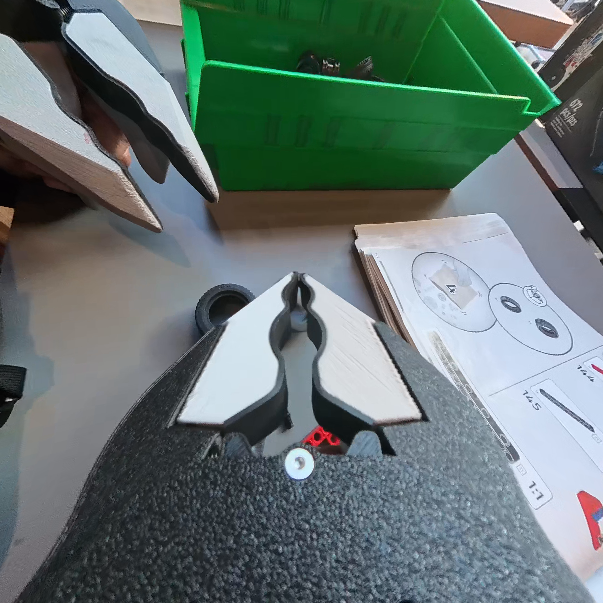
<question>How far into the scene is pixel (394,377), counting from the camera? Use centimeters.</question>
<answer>7.5</answer>
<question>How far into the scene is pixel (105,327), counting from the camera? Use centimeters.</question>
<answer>17.1</answer>
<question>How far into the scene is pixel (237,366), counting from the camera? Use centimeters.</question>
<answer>7.9</answer>
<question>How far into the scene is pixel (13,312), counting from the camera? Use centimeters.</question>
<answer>16.4</answer>
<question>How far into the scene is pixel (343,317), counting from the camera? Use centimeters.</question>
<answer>10.0</answer>
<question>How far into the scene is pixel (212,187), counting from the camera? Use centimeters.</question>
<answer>12.8</answer>
